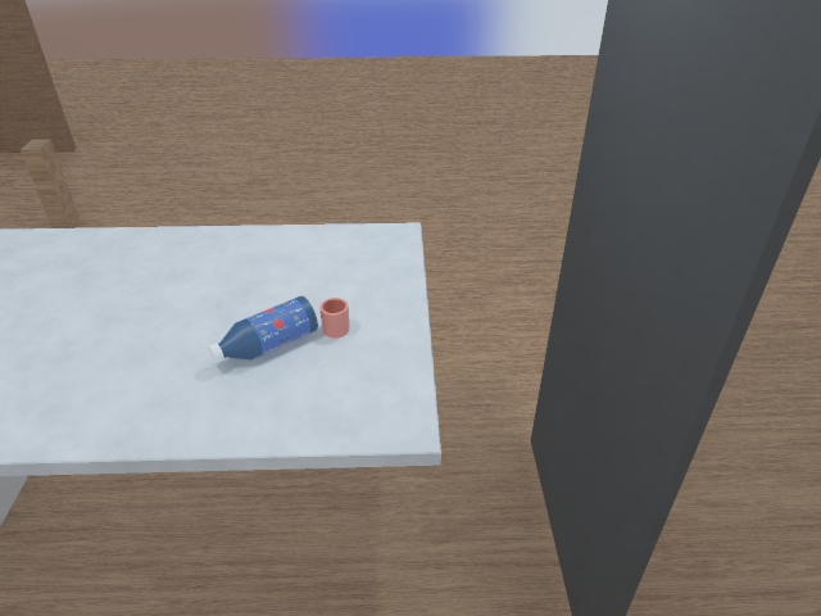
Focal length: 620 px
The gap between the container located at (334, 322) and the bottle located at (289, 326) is 0.4 inches.
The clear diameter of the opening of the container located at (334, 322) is 1.6 inches.
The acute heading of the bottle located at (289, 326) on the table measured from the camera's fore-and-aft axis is 52 degrees.
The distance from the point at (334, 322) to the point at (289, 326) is 3.0 inches.
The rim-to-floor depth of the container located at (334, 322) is 2.0 inches.
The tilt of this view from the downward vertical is 53 degrees.
